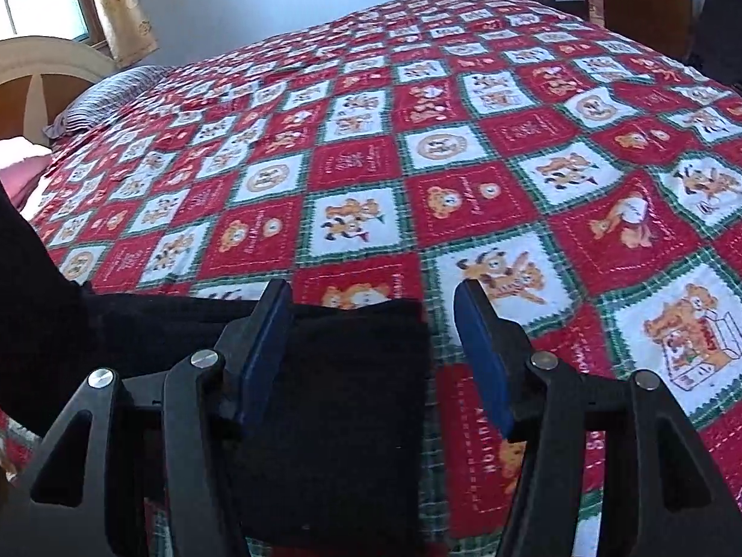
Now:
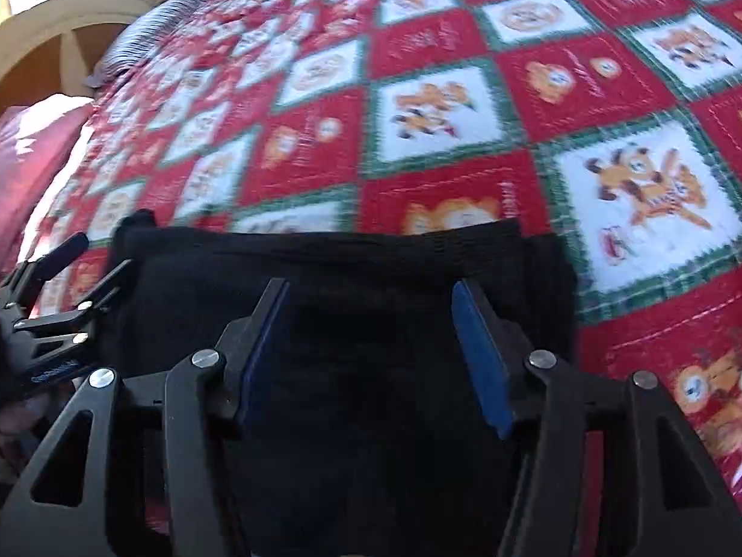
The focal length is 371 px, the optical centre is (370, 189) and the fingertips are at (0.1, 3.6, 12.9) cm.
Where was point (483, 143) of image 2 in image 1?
[385, 246]
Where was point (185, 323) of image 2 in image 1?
[159, 357]
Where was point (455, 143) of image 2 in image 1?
[365, 245]
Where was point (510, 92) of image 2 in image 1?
[411, 209]
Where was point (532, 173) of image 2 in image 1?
[417, 269]
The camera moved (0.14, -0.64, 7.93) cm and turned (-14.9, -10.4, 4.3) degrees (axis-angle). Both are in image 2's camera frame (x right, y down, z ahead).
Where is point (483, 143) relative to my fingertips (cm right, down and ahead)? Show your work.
In image 1: (385, 246)
Lens distortion: too large to triangulate
Depth by eye ~ 19.2 cm
Right of the camera ~ 6.1 cm
Down from the camera ~ -2.5 cm
From the fingertips = (right, down, depth) - fingertips = (6.1, -2.5, 19.2) - (0.1, 3.6, 12.9) = (6.0, -6.1, 6.3) cm
Would closing now pinch that exact spot? no
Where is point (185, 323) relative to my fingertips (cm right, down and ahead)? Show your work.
In image 1: (159, 357)
Lens distortion: too large to triangulate
Depth by eye ~ 16.7 cm
Right of the camera ~ -9.7 cm
Down from the camera ~ 7.0 cm
From the fingertips = (right, down, depth) - fingertips = (-9.7, 7.0, 16.7) - (0.1, 3.6, 12.9) = (-9.8, 3.4, 3.8) cm
Would closing now pinch that exact spot? no
